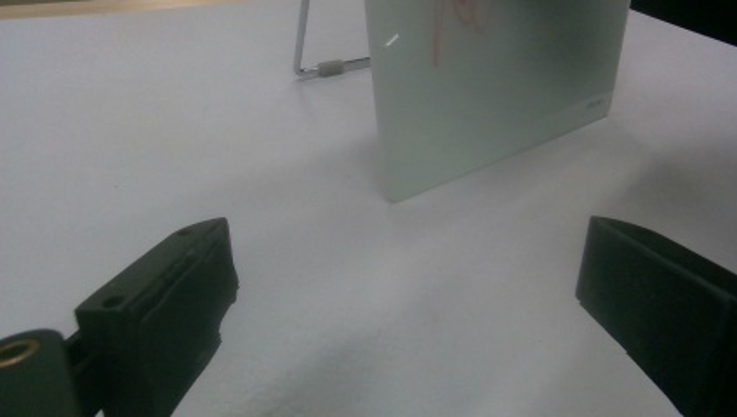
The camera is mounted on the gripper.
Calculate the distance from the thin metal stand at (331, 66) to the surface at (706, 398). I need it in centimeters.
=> Just about 28.5 centimetres.
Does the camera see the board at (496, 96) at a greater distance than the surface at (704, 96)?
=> no
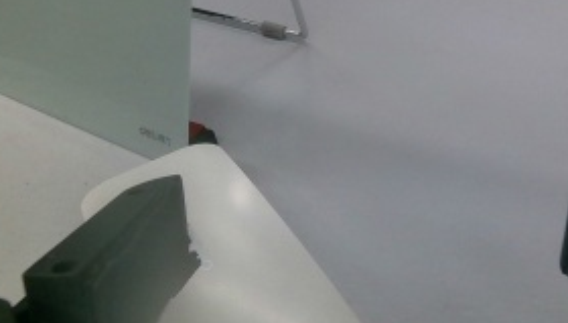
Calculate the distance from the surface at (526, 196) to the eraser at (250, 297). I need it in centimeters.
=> Just about 12.9 centimetres.
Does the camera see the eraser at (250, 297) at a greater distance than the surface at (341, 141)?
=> no
